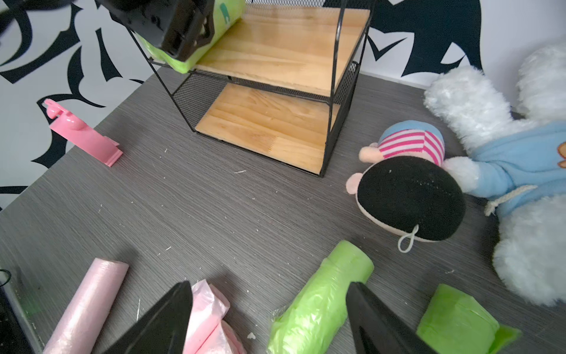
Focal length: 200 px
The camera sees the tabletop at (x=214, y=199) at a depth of 36.3 cm.
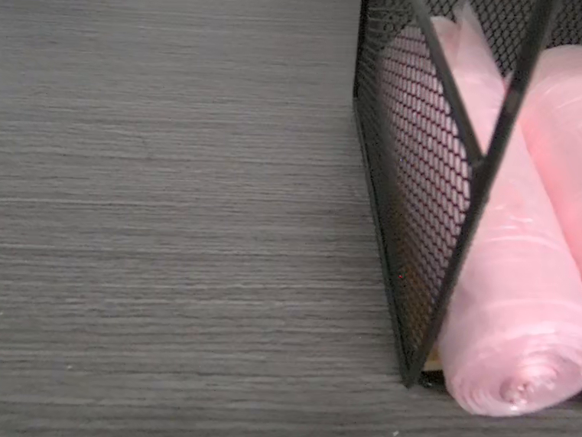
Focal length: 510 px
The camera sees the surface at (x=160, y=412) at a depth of 17.0 cm.
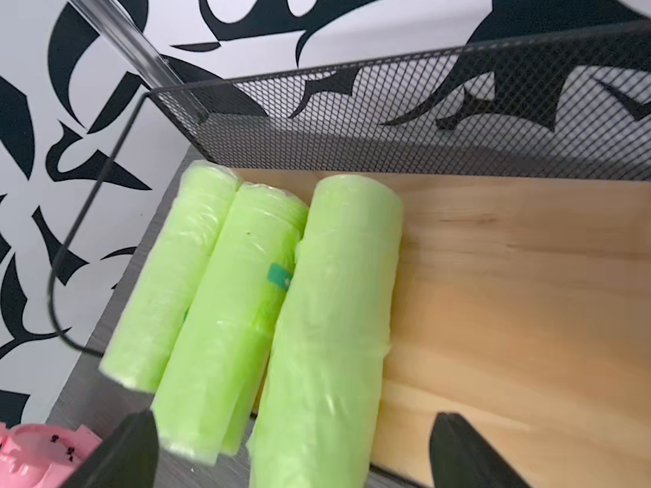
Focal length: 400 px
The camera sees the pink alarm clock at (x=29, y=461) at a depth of 36.6 cm.
